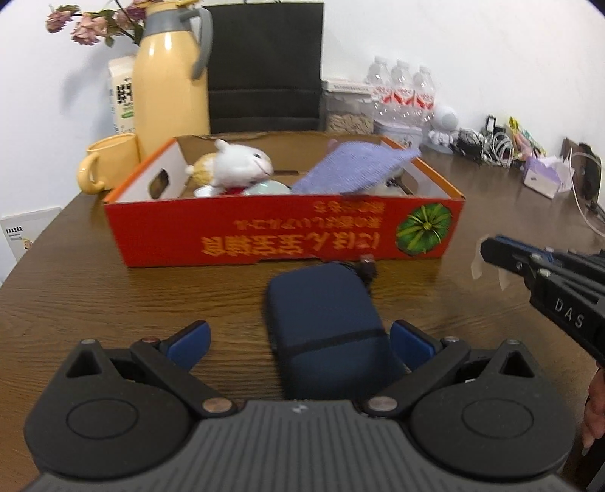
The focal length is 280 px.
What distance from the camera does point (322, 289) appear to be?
178mm

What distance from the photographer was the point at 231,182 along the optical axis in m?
0.27

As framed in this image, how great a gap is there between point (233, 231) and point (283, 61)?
0.44m

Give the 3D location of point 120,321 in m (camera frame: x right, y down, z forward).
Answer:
(-0.145, 0.055, 0.188)

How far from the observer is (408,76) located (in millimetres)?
583

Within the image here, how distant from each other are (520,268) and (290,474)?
7.34 inches

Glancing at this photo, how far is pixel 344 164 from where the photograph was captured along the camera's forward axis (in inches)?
9.62

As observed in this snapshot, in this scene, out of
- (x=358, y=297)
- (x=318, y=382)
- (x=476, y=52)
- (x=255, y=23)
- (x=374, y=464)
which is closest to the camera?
(x=374, y=464)

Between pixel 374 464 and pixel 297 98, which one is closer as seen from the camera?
pixel 374 464

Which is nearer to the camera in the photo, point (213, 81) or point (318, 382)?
point (318, 382)

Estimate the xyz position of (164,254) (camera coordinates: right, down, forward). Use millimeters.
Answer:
(-121, 1, 231)

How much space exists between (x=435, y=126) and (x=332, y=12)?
1.322 ft

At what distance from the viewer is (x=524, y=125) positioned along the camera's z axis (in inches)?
26.82

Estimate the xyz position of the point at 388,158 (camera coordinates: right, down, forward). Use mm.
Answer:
(73, -79, 219)

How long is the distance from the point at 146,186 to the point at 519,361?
335mm

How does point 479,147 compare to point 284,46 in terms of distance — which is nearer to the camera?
point 284,46

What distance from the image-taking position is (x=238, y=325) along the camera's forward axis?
0.20 meters

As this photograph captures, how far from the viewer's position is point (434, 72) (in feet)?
1.94

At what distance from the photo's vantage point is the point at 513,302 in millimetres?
220

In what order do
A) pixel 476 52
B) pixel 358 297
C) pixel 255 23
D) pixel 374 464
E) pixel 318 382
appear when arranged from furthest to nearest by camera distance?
pixel 476 52 → pixel 255 23 → pixel 358 297 → pixel 318 382 → pixel 374 464

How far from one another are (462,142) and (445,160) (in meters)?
0.14

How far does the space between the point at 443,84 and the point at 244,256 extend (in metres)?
0.75

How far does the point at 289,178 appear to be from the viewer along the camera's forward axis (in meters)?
0.42
